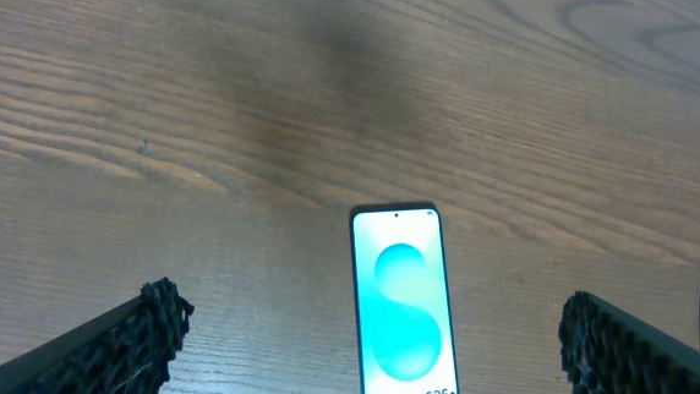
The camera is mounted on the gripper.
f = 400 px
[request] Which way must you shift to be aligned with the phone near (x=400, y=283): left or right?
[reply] Right
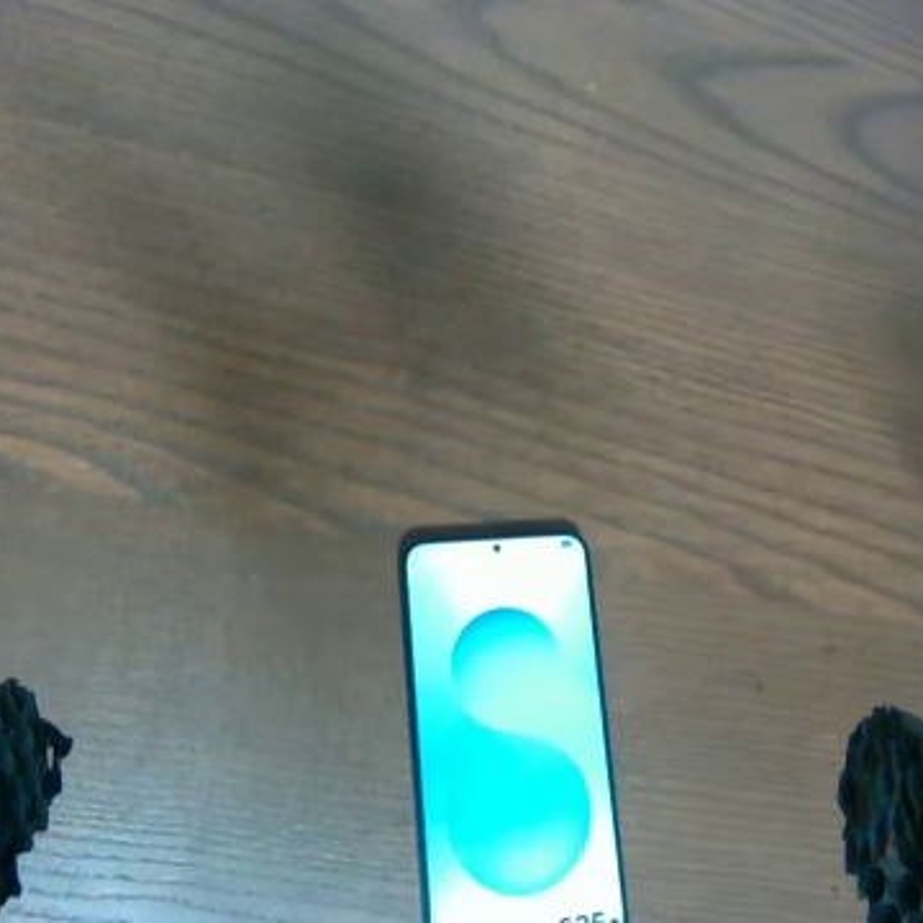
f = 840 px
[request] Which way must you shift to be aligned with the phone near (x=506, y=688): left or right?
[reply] Right
